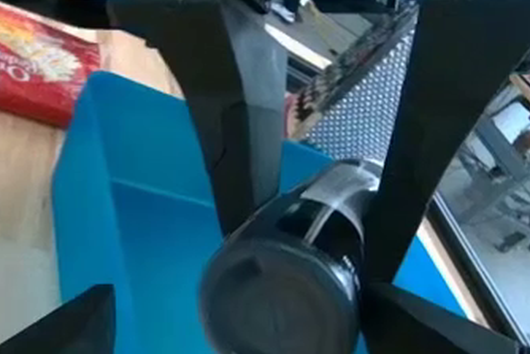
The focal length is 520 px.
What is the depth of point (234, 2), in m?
0.110
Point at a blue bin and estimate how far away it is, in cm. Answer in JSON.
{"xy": [113, 227], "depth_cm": 19.6}
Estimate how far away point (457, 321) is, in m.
0.085
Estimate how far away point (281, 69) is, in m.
0.145
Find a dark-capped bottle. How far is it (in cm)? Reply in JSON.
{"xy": [283, 305], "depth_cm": 10.2}
